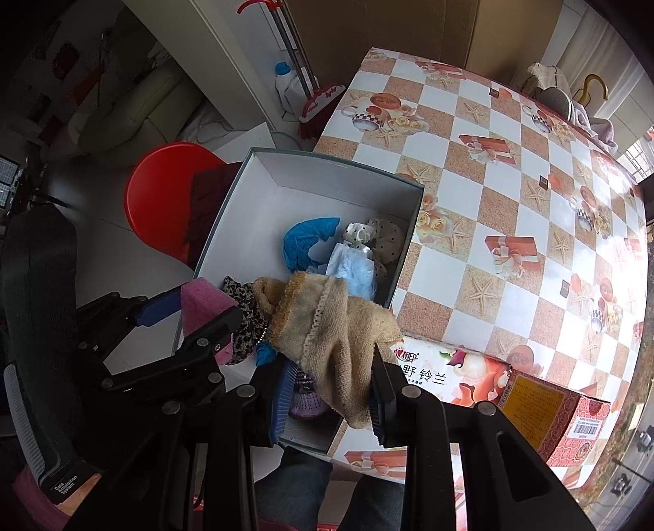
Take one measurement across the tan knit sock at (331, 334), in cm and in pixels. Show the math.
Actual size ≈ 3.9 cm
Opposite edges: (299, 366), (366, 300)
Size in pixels = √((366 − 299)² + (366 − 300)²) = 94 px
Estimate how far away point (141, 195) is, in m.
0.497
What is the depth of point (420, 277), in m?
0.308
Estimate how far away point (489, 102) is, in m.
0.314
